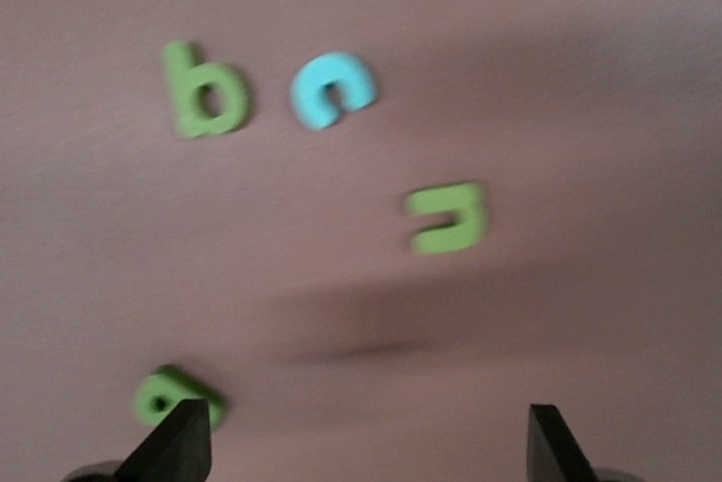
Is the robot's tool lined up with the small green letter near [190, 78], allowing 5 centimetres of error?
no
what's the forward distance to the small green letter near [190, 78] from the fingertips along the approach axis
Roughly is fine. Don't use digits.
three centimetres
